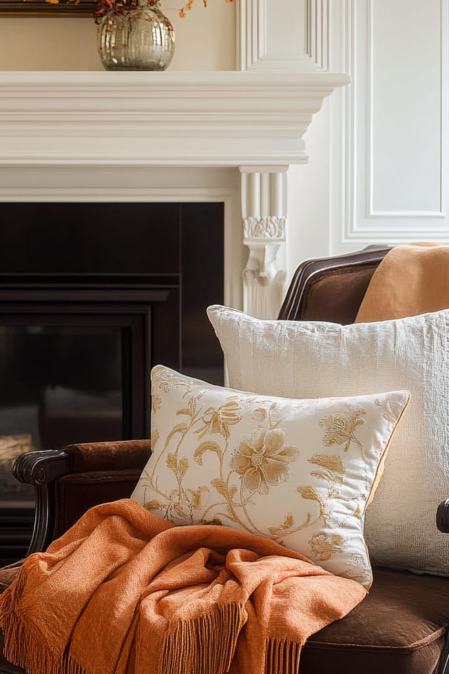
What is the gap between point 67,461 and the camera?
1.71 m

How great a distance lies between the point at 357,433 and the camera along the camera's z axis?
147cm

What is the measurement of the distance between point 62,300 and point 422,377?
1.46 m

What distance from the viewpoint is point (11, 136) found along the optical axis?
2.58 meters

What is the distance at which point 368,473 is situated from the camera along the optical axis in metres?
1.47

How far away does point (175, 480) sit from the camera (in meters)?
1.55

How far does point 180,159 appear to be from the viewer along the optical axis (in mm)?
2606

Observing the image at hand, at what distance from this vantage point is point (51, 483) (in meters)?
1.70

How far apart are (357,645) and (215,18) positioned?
2.01 meters

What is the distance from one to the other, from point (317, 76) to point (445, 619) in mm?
1606

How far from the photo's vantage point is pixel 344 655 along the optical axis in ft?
4.16

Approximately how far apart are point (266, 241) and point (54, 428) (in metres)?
0.91

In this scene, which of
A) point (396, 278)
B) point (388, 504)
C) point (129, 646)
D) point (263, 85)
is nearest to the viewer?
point (129, 646)

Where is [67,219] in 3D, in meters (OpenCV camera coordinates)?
(-0.47, -0.35, 2.74)

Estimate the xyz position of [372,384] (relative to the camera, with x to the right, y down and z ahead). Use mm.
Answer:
(253, 81, 1605)

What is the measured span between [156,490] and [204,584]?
0.23 m

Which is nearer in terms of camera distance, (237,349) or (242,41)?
(237,349)

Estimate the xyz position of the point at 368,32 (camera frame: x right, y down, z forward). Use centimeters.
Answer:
(43, -91, 278)

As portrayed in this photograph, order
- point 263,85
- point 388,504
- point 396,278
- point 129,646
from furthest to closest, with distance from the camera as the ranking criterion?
point 263,85 > point 396,278 > point 388,504 > point 129,646

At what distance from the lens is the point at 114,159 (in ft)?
8.51

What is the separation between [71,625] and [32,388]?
163 centimetres

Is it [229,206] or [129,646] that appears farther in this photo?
[229,206]

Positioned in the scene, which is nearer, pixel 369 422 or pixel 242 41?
pixel 369 422
